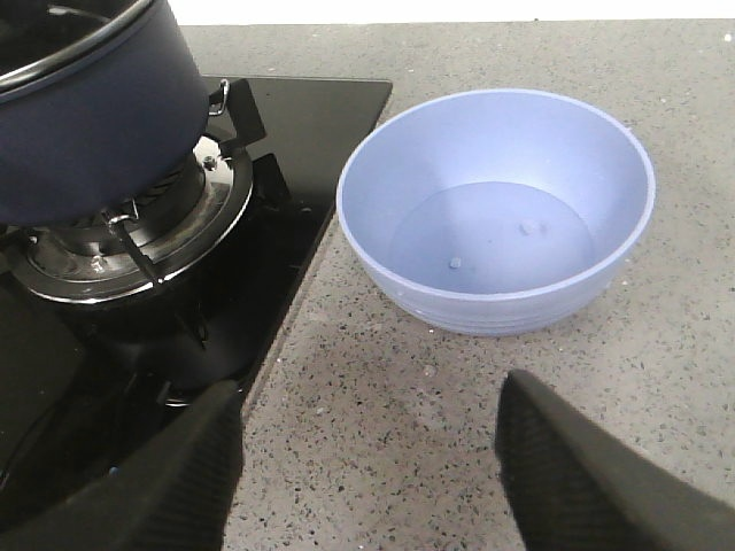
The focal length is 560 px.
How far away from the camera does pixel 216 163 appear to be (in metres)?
0.412

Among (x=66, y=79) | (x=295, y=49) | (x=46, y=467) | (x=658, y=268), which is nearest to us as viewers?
(x=66, y=79)

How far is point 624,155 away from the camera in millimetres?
273

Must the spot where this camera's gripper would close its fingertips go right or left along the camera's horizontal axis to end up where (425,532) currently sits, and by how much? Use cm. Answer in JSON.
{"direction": "right", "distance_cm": 2.2}

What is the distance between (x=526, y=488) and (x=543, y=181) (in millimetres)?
256

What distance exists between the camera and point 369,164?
12.19 inches

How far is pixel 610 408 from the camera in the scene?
263 mm

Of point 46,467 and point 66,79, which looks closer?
point 66,79

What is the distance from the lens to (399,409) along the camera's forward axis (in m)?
0.280

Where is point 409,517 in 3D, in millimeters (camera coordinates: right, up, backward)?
(16, -111, -247)

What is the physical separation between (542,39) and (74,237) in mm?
393

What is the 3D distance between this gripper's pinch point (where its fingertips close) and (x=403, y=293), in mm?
128

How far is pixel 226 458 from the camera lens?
0.330ft

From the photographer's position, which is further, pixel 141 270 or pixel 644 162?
pixel 141 270

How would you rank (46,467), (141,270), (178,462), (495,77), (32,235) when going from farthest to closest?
1. (495,77)
2. (32,235)
3. (141,270)
4. (46,467)
5. (178,462)

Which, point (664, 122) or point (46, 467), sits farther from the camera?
point (664, 122)

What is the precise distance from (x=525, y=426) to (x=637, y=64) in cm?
41.7

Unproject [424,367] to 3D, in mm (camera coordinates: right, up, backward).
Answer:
(27, -54, -293)

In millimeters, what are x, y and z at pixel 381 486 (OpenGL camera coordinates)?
(5, -101, -257)

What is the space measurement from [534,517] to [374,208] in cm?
23.5

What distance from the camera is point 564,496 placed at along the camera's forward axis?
0.083 metres

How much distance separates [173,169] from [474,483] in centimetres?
23.6

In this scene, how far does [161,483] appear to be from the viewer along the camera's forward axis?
0.076m

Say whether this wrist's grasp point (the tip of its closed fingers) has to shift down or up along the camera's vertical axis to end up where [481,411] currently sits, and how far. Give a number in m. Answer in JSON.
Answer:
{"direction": "down", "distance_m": 0.040}

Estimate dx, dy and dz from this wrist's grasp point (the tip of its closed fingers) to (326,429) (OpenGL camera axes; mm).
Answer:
(-23, -51, -162)

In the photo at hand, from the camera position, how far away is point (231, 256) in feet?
1.198

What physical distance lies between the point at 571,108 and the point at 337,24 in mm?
335
